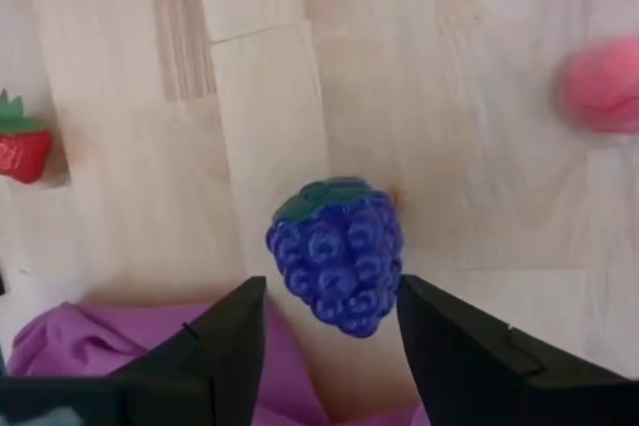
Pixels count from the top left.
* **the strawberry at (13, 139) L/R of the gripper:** Left
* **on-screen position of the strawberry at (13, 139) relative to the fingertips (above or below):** Above
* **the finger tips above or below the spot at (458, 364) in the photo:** Above
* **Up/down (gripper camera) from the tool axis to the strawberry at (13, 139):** Up
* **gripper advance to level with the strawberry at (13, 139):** 10cm
